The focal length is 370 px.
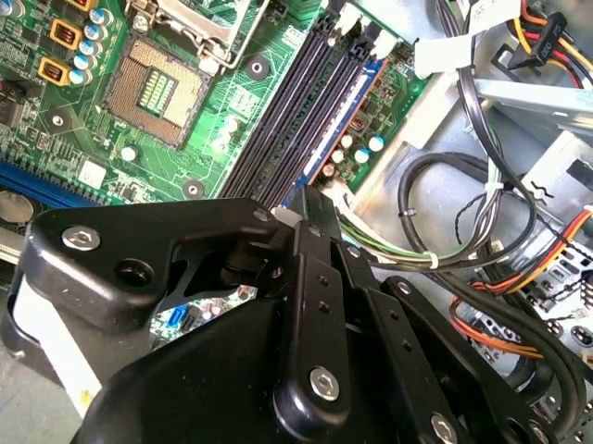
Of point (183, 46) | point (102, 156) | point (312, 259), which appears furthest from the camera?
point (102, 156)

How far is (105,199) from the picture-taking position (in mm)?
205

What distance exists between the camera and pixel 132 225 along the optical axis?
8.0 cm

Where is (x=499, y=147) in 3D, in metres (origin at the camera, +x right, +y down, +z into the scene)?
(0.093, -0.034, 0.165)

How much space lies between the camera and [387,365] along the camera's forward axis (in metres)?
0.077

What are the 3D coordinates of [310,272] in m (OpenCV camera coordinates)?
(0.004, 0.013, 0.093)

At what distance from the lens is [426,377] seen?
3.01 inches

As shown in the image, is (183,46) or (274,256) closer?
(274,256)

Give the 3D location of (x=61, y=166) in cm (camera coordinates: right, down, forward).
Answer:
(-12.6, -2.9, 19.6)

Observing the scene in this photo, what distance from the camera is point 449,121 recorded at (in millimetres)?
213

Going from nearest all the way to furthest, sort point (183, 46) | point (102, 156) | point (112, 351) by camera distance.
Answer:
point (112, 351), point (183, 46), point (102, 156)

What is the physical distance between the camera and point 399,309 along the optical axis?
98 millimetres

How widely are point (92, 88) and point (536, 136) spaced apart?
0.238m

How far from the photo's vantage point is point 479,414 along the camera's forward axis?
0.081 metres

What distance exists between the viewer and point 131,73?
0.583 ft

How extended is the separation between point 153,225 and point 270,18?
0.134 meters

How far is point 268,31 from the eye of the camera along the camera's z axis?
0.176m

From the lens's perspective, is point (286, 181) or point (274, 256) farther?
point (286, 181)

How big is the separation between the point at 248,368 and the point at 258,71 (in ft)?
0.506

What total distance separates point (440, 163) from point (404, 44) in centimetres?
7.7

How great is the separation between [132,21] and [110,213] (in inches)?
5.23

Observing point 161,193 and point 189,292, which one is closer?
point 189,292

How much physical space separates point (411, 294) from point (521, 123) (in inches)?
5.70
